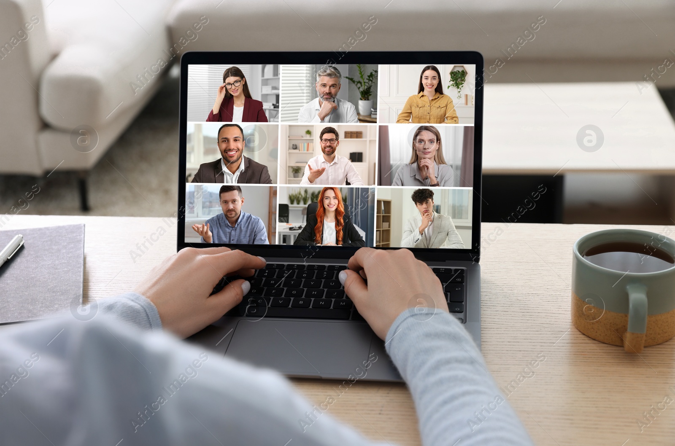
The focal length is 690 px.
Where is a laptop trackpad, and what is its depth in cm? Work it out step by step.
Position in the image: (302, 347)
Opposite edges: (229, 342), (368, 349)
Size in pixels = √((368 - 229)² + (349 - 342)²) = 139 px
Physical size ≈ 12.5 cm
Depth = focal length · physical size / size in pixels = 690 · 12.5 / 139 = 62.1 cm
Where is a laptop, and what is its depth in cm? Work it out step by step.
Position in the image: (330, 192)
Opposite edges: (268, 367), (382, 51)
Size in pixels = √((382 - 268)² + (367 - 51)²) = 336 px
Physical size ≈ 37.1 cm
Depth = focal length · physical size / size in pixels = 690 · 37.1 / 336 = 76.2 cm
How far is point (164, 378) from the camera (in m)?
0.328
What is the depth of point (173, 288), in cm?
63.8
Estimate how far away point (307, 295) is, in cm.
69.0
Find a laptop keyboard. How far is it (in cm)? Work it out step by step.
Position in the image: (319, 291)
Opposite edges: (213, 291), (464, 291)
Size in pixels = 464 - 213 = 251 px
Physical size ≈ 25.1 cm
Depth = focal length · physical size / size in pixels = 690 · 25.1 / 251 = 69.0 cm
